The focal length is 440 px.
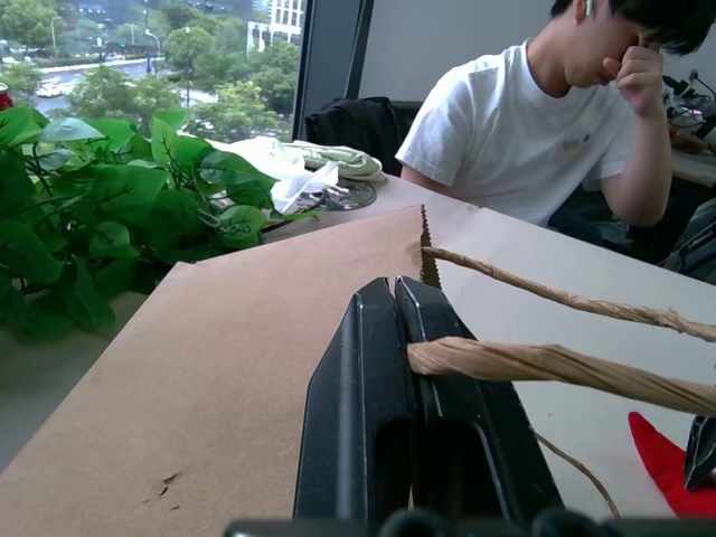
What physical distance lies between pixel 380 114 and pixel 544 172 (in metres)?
0.363

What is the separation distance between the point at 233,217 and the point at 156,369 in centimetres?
25.2

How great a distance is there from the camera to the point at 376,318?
72mm

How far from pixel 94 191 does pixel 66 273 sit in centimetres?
6.7

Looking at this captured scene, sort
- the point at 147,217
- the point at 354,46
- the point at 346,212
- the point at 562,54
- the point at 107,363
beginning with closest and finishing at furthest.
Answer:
the point at 107,363 < the point at 147,217 < the point at 346,212 < the point at 562,54 < the point at 354,46

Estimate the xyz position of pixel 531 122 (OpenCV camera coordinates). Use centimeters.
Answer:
(33.7, -29.2, 84.4)

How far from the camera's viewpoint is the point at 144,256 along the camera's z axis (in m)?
0.369

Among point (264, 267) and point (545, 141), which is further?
point (545, 141)

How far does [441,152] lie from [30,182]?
0.679 meters

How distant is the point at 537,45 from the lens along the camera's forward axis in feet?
2.727

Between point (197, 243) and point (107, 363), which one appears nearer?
point (107, 363)

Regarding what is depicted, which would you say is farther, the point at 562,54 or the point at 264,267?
the point at 562,54

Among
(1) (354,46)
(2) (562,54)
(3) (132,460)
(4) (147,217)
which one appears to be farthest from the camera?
(1) (354,46)

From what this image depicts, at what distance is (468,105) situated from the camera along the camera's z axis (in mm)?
828

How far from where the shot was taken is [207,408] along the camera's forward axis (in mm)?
136

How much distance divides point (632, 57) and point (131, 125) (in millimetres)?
781

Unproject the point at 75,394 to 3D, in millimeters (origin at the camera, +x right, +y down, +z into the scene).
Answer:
(-103, 45, 156)

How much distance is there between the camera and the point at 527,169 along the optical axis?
0.856 metres

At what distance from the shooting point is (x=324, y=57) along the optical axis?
1.029 m

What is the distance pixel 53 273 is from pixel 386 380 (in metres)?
0.305

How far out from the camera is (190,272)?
8.68 inches

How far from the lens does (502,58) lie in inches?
33.19

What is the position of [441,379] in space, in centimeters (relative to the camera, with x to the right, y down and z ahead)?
(1.2, 1.5, 6.1)
